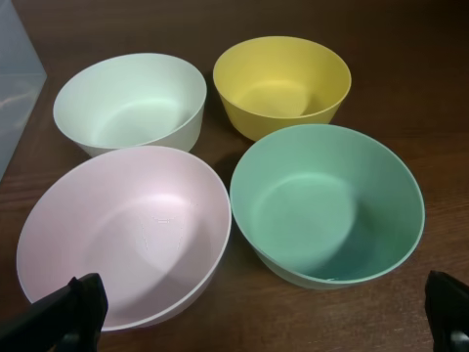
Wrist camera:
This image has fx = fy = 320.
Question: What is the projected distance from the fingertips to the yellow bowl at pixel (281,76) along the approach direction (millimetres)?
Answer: About 277 mm.

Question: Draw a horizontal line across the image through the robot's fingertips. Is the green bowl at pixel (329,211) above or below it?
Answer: Above.

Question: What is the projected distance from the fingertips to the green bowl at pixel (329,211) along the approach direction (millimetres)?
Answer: About 138 mm.

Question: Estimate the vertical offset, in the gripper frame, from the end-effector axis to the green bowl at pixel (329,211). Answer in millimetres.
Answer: Down by 55 mm.

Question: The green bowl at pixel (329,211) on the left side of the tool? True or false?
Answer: False.

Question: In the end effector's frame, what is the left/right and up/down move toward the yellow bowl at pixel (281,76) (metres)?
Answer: Right by 0.023 m / up by 0.026 m.

